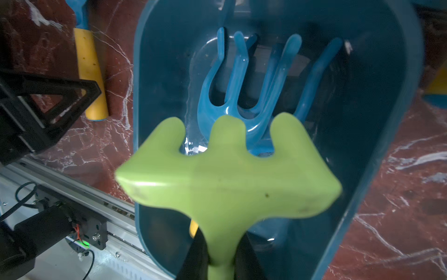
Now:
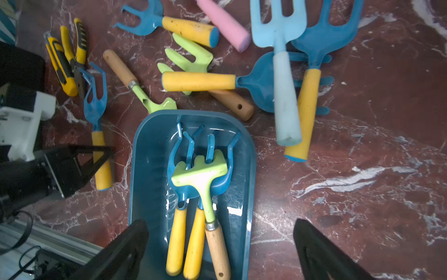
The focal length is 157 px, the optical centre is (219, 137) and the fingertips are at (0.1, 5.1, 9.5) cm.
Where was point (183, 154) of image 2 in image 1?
[220, 87]
